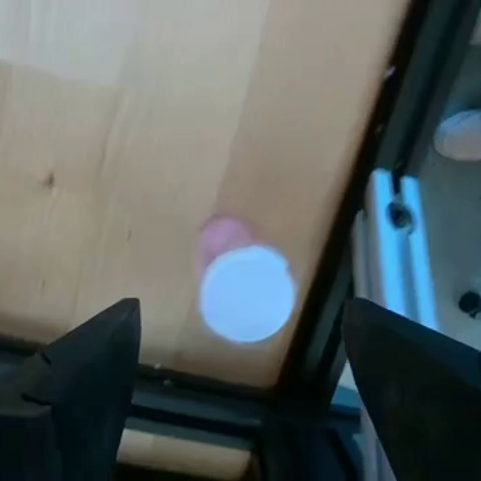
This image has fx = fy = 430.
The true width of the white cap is 27 mm.
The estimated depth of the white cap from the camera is 121 mm.
